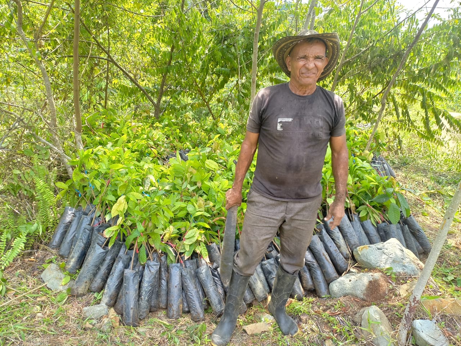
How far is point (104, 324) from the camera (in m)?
2.102
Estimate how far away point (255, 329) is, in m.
2.168
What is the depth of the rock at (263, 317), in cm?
227.1
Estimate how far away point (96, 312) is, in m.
2.180
